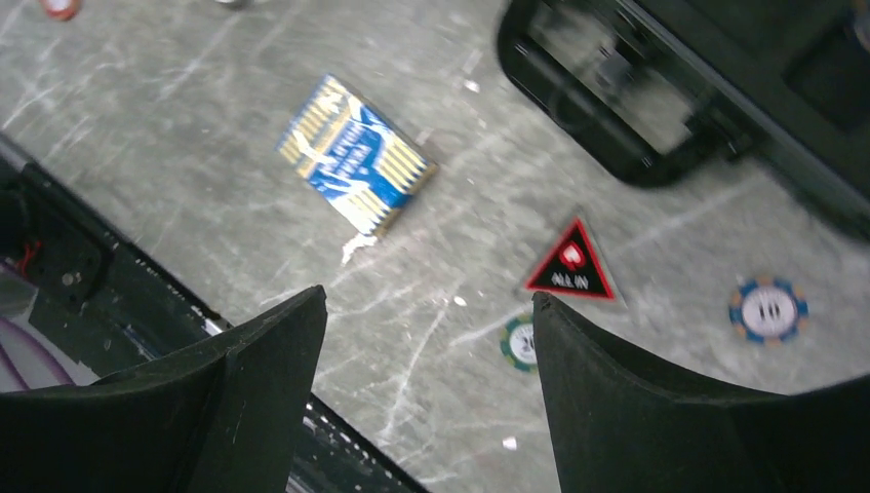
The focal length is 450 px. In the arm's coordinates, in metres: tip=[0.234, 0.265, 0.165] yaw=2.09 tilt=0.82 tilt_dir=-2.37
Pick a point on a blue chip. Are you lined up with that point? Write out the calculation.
Blue chip: at (768, 310)
Spot straight below the gripper: (495, 253)
Offset right in the picture ≈ 0.162 m
Offset up in the picture ≈ -0.029 m
Picture right, in the arm's axes = (cos(yaw), sin(yaw)) = (cos(2.09), sin(2.09)) = (-0.496, 0.868)
Picture up, in the arm's axes = (-sin(yaw), cos(yaw)) = (-0.868, -0.496)
Move = offset right · picture right + offset up · picture up = 0.162 · (-0.496, 0.868) + (-0.029) · (-0.868, -0.496) = (-0.055, 0.155) m
Goal = tip + move = (0.234, 0.265) + (-0.055, 0.155) = (0.179, 0.420) m
Length of the move = √((-0.055)² + 0.155²) = 0.164 m
Lined up (within 0.02 m)? 0.164 ≥ 0.02, so no
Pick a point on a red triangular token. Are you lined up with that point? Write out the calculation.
Red triangular token: at (569, 272)
Spot straight below the gripper: (495, 253)
Offset right in the picture ≈ 0.048 m
Offset up in the picture ≈ -0.010 m
Picture right, in the arm's axes = (cos(yaw), sin(yaw)) = (cos(2.09), sin(2.09)) = (-0.496, 0.868)
Picture up, in the arm's axes = (-sin(yaw), cos(yaw)) = (-0.868, -0.496)
Move = offset right · picture right + offset up · picture up = 0.048 · (-0.496, 0.868) + (-0.010) · (-0.868, -0.496) = (-0.015, 0.047) m
Goal = tip + move = (0.234, 0.265) + (-0.015, 0.047) = (0.219, 0.312) m
Length of the move = √((-0.015)² + 0.047²) = 0.049 m
Lined up (within 0.02 m)? 0.049 ≥ 0.02, so no
